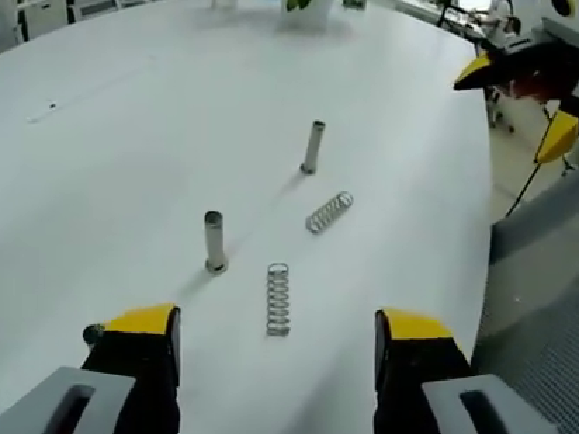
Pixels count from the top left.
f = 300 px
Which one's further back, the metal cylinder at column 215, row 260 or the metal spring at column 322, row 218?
metal spring
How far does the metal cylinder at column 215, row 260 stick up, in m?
0.057
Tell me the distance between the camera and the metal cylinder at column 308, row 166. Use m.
0.300
